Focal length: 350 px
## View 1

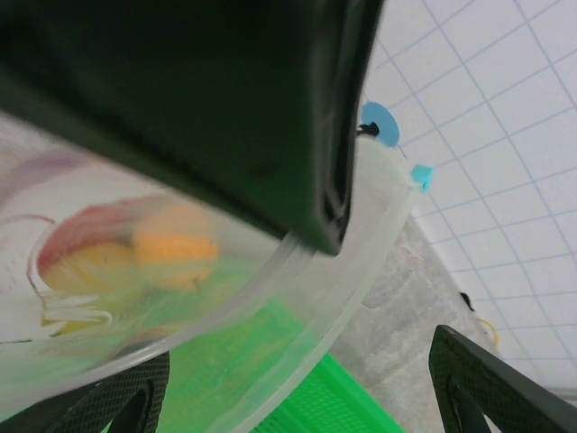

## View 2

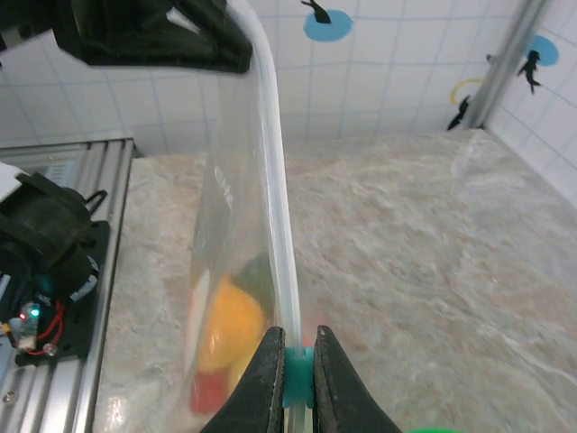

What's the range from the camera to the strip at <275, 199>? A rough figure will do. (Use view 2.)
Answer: 112 millimeters
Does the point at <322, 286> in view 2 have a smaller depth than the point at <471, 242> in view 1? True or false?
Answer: true
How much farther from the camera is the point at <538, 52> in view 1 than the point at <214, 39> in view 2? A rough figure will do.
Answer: 306 millimeters
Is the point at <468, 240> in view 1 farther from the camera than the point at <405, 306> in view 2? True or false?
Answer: true
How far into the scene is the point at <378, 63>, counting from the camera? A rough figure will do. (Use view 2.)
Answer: 656 millimeters
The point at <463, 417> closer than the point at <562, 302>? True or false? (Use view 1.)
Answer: true
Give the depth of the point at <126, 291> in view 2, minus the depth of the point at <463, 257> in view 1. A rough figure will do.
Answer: -224 millimeters
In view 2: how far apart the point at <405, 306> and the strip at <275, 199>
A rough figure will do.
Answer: 378 millimeters
